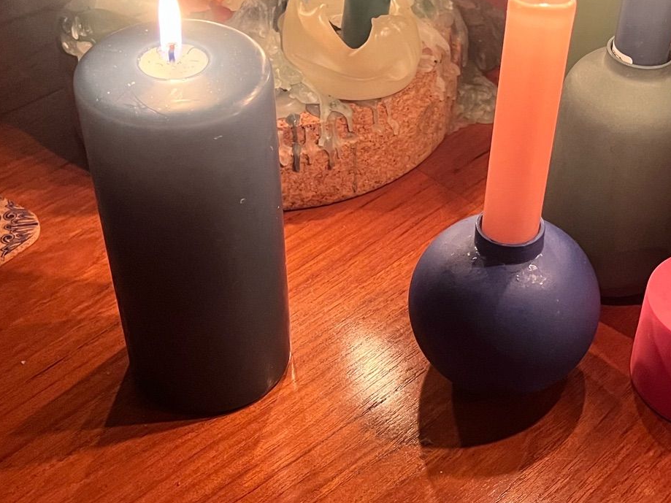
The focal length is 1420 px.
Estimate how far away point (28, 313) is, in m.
0.540
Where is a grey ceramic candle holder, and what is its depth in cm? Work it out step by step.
Position in the image: (626, 166)
Endpoints: (618, 294), (632, 63)
Size in pixels = sqrt((632 - 618)**2 + (294 - 63)**2) = 231 px
True size ~ 8.6 cm
Distance = focal length * true size / size in pixels = 1420 * 8.6 / 231 = 52.9 cm
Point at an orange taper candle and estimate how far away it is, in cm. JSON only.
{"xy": [530, 77], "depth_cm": 43.9}
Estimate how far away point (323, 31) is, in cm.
57.2
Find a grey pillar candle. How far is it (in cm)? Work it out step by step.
Position in the image: (191, 211)
Endpoints: (153, 30), (217, 409)
Size in pixels = sqrt((217 - 153)**2 + (409 - 30)**2) = 384 px
True size ~ 12.4 cm
Distance = focal length * true size / size in pixels = 1420 * 12.4 / 384 = 45.9 cm
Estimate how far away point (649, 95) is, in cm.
51.4
